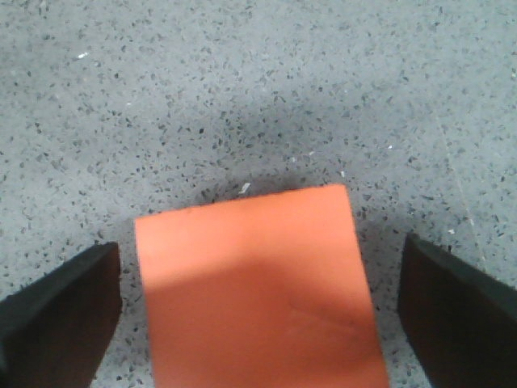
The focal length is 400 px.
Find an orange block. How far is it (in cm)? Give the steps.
Location: (259, 301)
Edges: (148, 316), (367, 285)
Apparent size = √((367 − 148)² + (316 − 285)²) = 221 px
Actual size ≈ 5.7 cm
Distance = focal length × actual size ÷ apparent size = 400 × 5.7 ÷ 221 = 10.3 cm
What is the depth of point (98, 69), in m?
0.180
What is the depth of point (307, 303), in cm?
10.3
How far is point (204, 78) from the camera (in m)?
0.183
